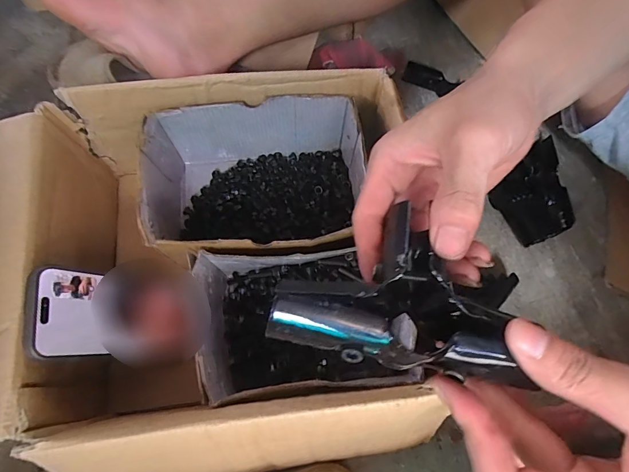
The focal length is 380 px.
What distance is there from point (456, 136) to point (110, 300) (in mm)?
302

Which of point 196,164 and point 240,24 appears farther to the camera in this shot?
point 196,164

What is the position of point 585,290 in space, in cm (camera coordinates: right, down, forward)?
(31.1, 6.3, 43.9)

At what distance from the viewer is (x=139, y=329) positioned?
34.8 centimetres

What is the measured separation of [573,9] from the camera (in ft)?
0.82

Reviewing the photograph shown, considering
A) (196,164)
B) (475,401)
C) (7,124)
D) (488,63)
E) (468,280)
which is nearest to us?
(475,401)

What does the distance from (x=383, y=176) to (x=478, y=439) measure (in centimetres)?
13.4

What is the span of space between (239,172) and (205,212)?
0.200 feet

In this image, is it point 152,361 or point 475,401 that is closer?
point 475,401

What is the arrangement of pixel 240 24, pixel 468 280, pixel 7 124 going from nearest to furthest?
pixel 468 280 → pixel 7 124 → pixel 240 24

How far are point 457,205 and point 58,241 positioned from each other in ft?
1.11

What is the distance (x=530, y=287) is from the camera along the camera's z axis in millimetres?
438

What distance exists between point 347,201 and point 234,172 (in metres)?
0.14

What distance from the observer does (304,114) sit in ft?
1.33

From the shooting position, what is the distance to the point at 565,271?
1.467 feet

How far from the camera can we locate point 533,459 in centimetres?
16.2

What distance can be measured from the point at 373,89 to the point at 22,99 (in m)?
0.47

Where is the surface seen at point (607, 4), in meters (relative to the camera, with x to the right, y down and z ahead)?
(0.200, -0.158, 0.260)

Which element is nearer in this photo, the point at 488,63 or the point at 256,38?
the point at 488,63

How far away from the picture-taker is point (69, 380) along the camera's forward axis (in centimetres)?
31.3

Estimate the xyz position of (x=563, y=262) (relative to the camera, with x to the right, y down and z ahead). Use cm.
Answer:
(29.5, 3.1, 45.1)

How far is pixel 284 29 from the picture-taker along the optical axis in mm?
428

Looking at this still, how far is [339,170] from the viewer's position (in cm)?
44.6
